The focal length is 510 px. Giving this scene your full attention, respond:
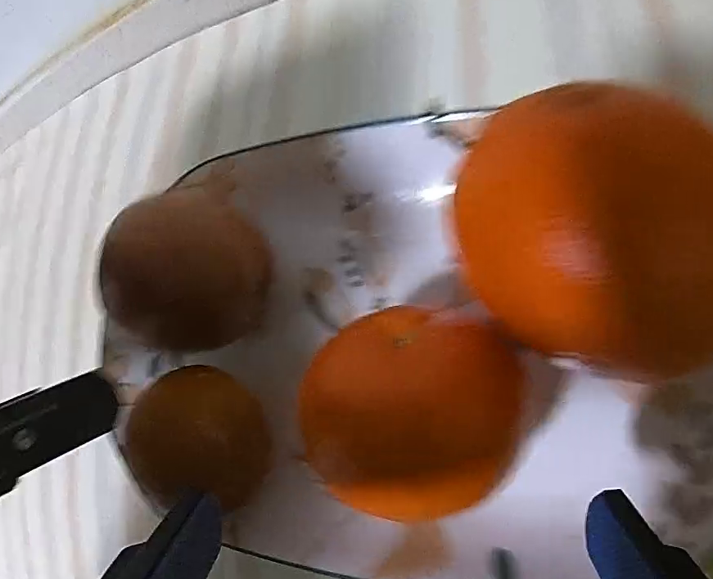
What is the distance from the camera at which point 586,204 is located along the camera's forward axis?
0.299ft

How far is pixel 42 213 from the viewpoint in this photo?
1.084 feet

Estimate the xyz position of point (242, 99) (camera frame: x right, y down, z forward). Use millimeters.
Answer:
(-61, -102, 251)

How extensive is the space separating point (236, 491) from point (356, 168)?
125 millimetres

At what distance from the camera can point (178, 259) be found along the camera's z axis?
0.521 ft

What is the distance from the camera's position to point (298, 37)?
24.4cm

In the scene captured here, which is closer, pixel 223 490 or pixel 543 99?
pixel 543 99

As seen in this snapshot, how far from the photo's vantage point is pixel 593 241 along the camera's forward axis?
0.299ft

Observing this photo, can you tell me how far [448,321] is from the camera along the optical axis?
132 mm

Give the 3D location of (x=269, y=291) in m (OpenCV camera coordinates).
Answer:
(-0.035, 0.000, 0.205)

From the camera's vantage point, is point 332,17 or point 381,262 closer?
point 381,262

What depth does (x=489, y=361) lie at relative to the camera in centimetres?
12.4

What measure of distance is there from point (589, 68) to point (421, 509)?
0.572 ft

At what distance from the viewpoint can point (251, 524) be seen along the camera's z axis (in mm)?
174

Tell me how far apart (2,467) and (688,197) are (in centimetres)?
16.2

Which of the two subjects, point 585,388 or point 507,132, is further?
point 585,388

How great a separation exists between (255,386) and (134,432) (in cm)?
5.4

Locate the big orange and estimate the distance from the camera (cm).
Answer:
[611, 227], 8.9 cm
